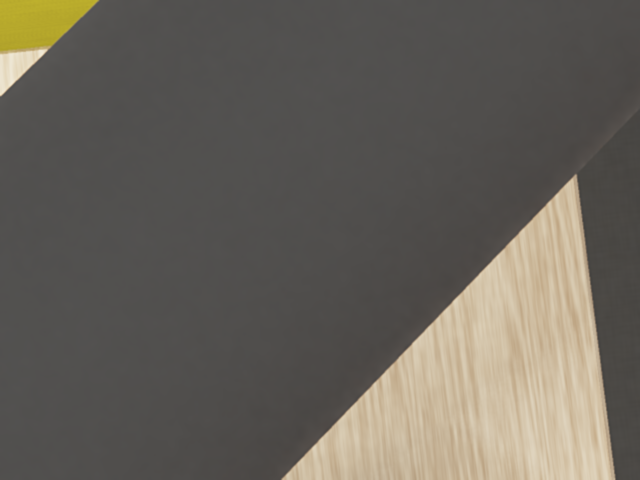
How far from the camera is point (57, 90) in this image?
28.8 centimetres

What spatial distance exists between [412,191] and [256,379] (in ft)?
0.117

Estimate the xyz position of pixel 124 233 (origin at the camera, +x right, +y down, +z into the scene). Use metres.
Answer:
(-0.028, -0.001, 0.274)

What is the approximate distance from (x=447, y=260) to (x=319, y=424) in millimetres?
32

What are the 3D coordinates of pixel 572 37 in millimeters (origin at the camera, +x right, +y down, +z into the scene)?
(38, -30, 289)

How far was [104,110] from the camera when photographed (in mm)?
281

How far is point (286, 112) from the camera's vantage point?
0.912ft

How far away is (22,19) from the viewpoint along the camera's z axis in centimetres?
165.4

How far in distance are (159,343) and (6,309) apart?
2.2 cm

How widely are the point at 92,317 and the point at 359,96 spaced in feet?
0.162

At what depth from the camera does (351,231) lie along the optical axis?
0.923 ft

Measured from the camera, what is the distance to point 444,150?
0.284 meters

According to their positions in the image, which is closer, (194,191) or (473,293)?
(194,191)

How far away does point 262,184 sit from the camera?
0.906 feet

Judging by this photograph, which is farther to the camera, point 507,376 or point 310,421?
point 507,376

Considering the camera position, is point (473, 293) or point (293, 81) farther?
point (473, 293)

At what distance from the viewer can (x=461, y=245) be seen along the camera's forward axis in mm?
295

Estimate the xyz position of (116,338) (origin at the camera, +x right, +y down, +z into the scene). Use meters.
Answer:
(-0.028, 0.014, 0.272)

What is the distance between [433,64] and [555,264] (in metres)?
0.724

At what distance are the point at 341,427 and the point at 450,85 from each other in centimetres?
71.6

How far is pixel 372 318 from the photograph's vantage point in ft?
0.953
